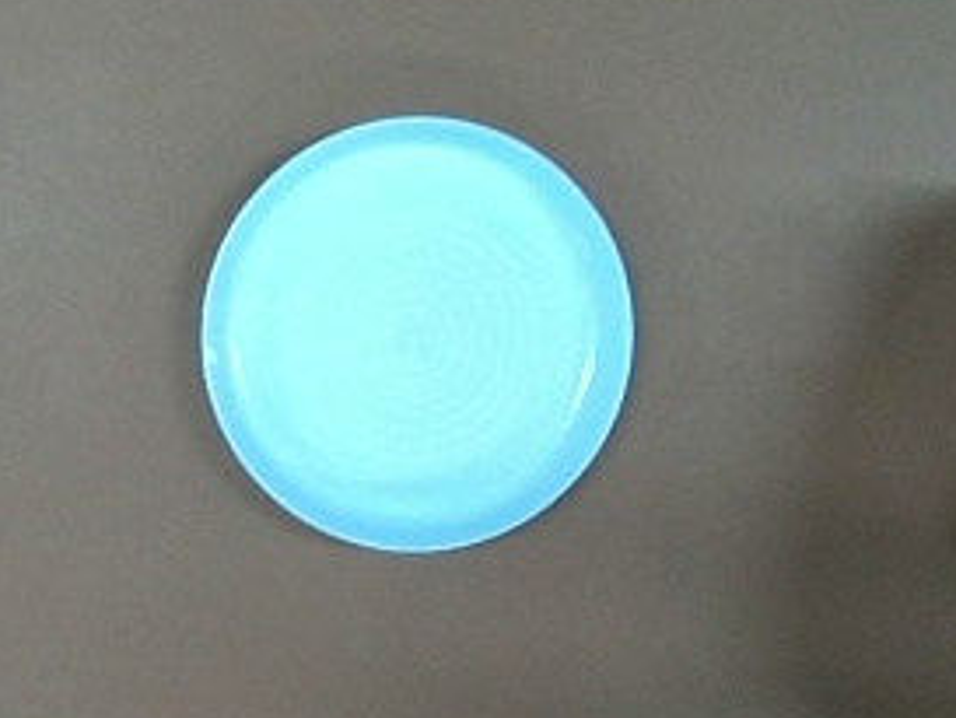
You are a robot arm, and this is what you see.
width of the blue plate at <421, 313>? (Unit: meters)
Close to 0.186m.
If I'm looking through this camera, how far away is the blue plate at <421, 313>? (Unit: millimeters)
596mm from the camera.
